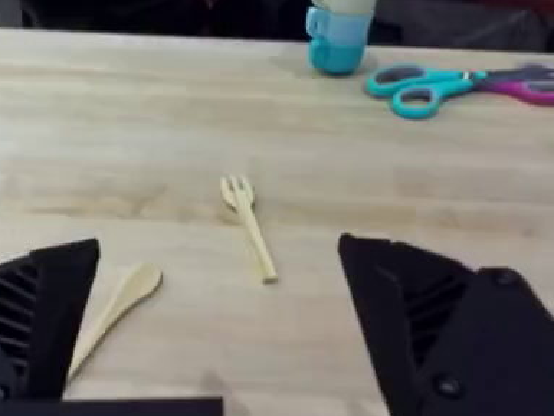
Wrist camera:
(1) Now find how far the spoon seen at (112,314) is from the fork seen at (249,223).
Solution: around 12.7 cm
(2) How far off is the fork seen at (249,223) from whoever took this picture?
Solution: around 41.2 cm
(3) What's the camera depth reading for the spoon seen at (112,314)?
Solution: around 34.0 cm
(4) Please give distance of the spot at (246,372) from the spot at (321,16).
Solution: around 37.4 cm
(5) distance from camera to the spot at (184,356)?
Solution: around 33.0 cm
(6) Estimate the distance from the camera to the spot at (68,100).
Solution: around 51.9 cm
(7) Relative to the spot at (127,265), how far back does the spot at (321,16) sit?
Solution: around 16.9 cm
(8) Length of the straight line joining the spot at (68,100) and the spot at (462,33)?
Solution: around 186.2 cm
